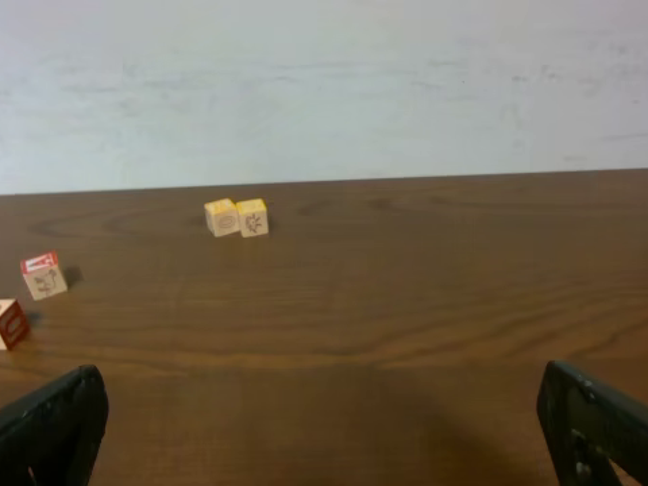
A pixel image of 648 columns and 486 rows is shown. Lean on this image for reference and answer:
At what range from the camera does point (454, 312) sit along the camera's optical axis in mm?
379

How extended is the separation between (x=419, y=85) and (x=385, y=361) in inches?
15.05

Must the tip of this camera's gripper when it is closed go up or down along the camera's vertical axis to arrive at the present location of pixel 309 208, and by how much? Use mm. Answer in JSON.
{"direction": "up", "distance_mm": 78}

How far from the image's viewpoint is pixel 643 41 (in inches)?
21.55

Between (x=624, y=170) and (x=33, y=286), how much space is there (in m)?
0.76

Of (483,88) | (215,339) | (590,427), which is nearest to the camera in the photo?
(590,427)

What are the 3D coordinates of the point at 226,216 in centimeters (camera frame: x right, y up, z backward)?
(-11.1, 3.0, -49.4)

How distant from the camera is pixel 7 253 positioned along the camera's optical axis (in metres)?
0.49

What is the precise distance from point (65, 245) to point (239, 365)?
302 millimetres

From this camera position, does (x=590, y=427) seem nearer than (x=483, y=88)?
Yes

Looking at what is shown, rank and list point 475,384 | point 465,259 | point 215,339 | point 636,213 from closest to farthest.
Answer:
point 475,384 → point 215,339 → point 465,259 → point 636,213

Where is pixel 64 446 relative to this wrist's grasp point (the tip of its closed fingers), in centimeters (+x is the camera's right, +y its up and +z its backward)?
(-4.7, -0.4, 1.3)

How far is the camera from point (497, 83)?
1.864 ft

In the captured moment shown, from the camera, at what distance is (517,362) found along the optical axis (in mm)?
329

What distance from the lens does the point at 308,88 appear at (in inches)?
22.22

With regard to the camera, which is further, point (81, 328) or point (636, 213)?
point (636, 213)

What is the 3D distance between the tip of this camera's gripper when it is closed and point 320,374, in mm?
236

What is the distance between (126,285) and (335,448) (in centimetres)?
26.9

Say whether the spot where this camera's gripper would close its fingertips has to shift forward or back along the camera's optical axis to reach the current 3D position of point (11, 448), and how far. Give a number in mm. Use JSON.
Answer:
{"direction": "back", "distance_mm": 29}

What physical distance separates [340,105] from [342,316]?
31.4cm

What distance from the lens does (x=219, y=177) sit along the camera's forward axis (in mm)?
624

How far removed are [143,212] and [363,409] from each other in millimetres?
405

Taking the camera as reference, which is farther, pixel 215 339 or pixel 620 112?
pixel 620 112

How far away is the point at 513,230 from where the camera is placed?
19.57 inches

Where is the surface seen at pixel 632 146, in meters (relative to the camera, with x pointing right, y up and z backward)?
(0.432, 0.135, -0.618)

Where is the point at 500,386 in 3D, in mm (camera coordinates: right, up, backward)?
(124, -101, -310)

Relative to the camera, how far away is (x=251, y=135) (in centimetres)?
59.4
